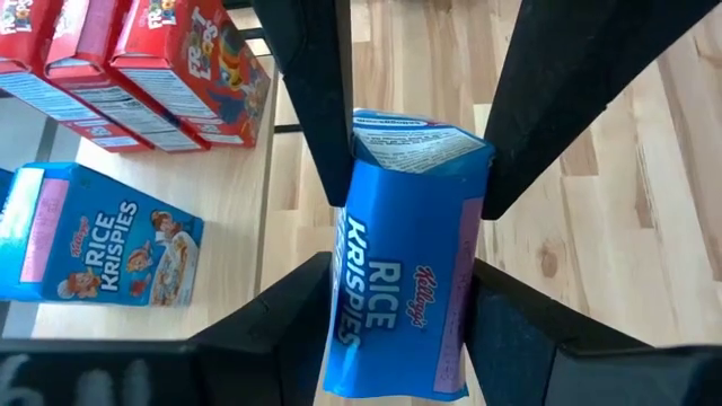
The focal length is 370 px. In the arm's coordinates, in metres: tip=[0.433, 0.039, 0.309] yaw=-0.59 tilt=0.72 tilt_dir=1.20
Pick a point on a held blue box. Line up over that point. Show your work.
Held blue box: at (401, 283)
Where the gripper would land: (397, 269)
Gap right in the image: about 0.004 m
Gap up in the image: about -0.008 m
Image right, in the arm's axes = (cos(yaw), sin(yaw)) = (cos(-0.59), sin(-0.59)) = (0.831, -0.556)
Image up, in the arm's axes = (-sin(yaw), cos(yaw)) = (0.556, 0.831)
Move = gap right * image right + gap up * image up = 0.004 * (0.831, -0.556) + (-0.008) * (0.556, 0.831) = (-0.001, -0.009) m
Target = tip + move = (0.433, 0.039) + (-0.001, -0.009) = (0.432, 0.030) m
Distance to move = sqrt((-0.001)^2 + (-0.009)^2) = 0.009 m
Already lined up (within 0.02 m)? 0.009 < 0.02, so yes
